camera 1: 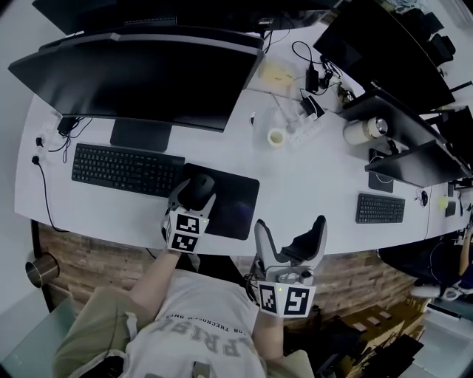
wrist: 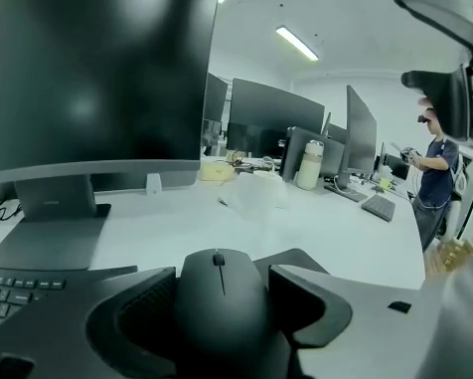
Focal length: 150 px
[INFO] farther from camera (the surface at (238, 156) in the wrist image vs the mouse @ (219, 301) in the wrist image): the surface at (238, 156) in the wrist image
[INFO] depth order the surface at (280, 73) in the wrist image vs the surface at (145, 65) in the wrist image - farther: the surface at (280, 73) in the wrist image
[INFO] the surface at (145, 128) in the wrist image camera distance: 17 cm
